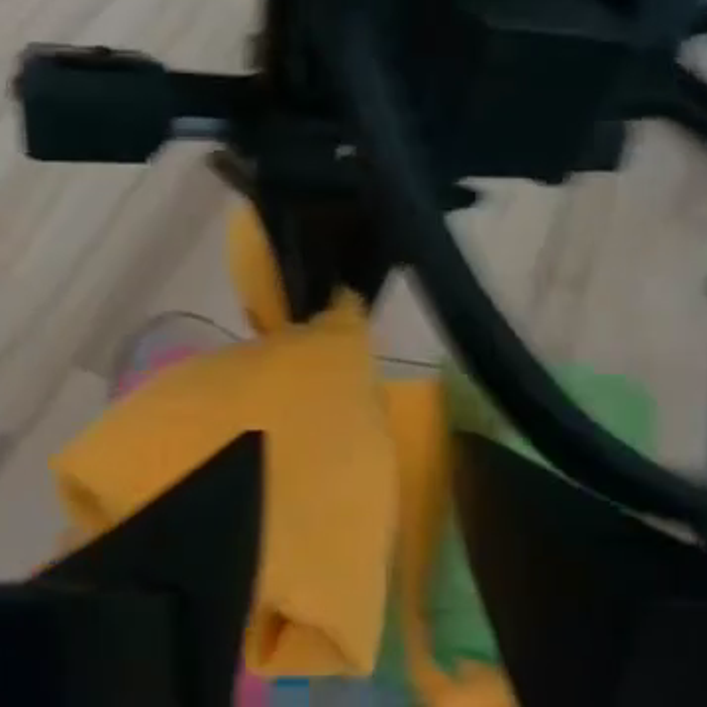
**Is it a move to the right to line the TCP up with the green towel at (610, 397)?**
yep

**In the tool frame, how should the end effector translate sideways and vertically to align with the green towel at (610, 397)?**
right by 14.0cm / down by 7.5cm

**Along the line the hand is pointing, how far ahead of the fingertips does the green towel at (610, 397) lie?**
20.2cm

